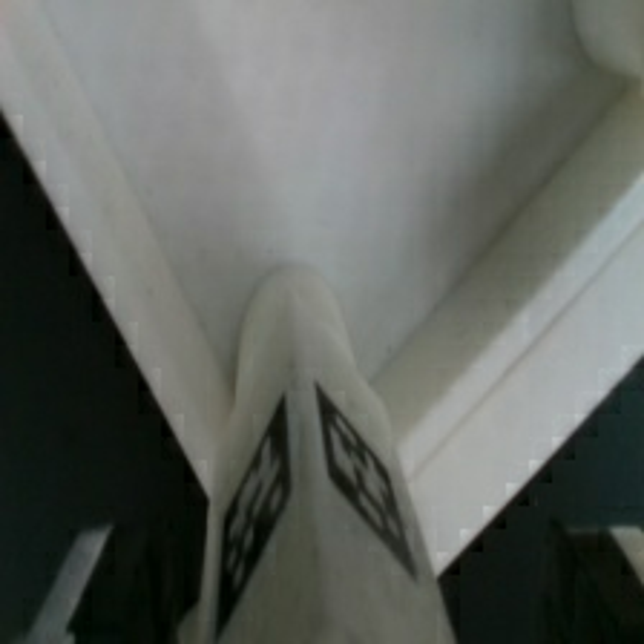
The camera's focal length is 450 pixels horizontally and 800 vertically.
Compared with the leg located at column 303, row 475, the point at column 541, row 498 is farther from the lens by 9.3 cm.
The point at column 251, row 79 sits 12.5 cm from the camera.
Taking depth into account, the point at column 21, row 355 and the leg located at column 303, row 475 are 10.3 cm apart.
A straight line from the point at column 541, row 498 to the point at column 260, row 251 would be 11.4 cm long.
